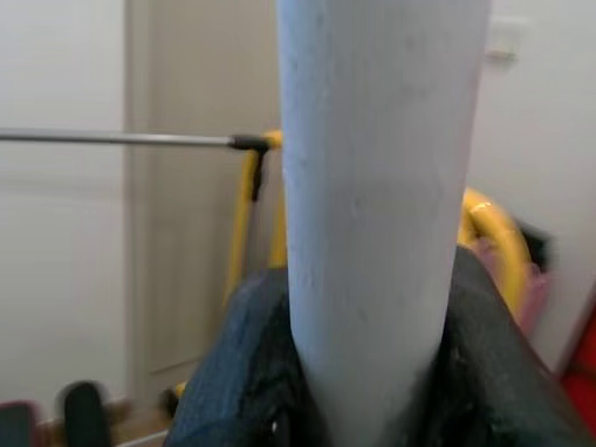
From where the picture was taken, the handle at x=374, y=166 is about 5.5 centimeters away.
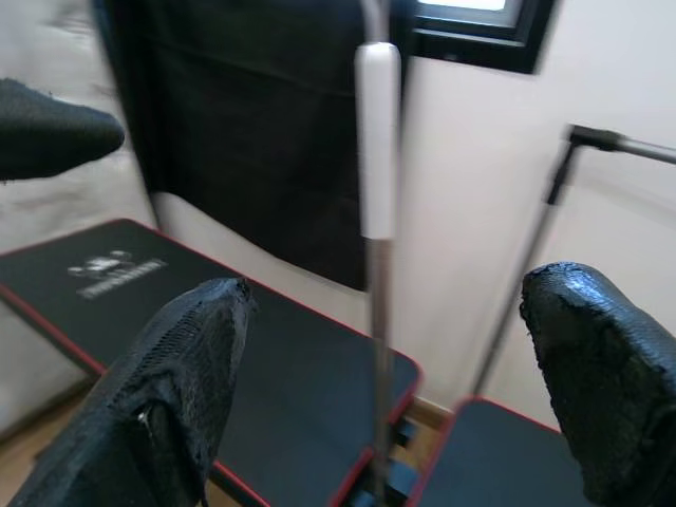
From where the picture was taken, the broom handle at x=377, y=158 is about 27.6 centimeters away.
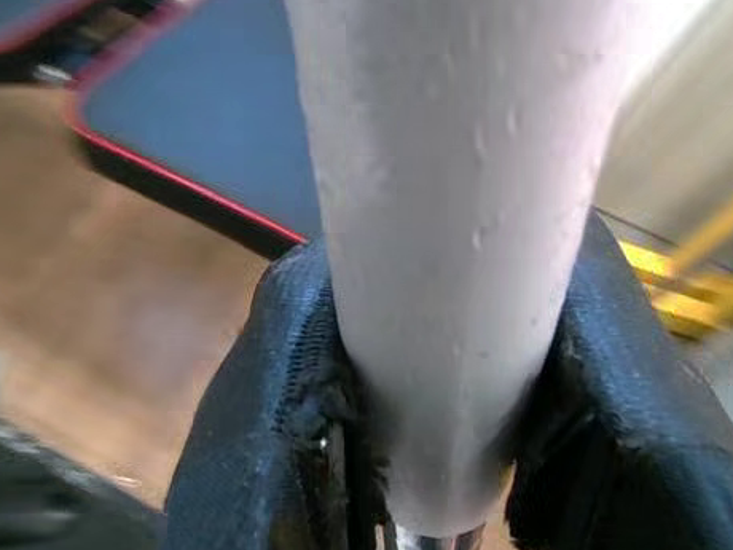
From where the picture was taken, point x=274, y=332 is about 6.9 centimeters away.
